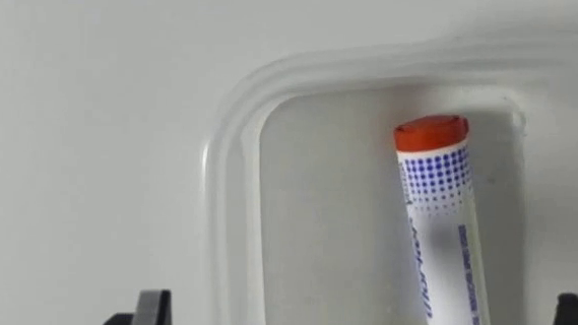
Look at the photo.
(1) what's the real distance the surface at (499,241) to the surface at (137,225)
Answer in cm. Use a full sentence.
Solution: The estimated distance from the surface at (137,225) to the surface at (499,241) is 12 centimetres.
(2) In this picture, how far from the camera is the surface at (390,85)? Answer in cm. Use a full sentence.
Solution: The surface at (390,85) sits 23 centimetres from the camera.
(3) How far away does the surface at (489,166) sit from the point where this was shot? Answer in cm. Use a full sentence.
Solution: The range from the camera to the surface at (489,166) is 24 centimetres.
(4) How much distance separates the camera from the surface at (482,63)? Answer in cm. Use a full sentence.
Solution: The distance from the camera to the surface at (482,63) is 23 centimetres.
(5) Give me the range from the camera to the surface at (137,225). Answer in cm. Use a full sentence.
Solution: The depth of the surface at (137,225) is 24 centimetres.
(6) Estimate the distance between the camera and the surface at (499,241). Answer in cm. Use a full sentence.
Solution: The surface at (499,241) is at a depth of 24 centimetres.
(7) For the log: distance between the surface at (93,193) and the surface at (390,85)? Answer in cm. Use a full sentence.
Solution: The surface at (93,193) and the surface at (390,85) sit about 10 centimetres from each other.
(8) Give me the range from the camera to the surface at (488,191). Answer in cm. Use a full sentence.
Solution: From the look of it, the surface at (488,191) is 24 centimetres from the camera.
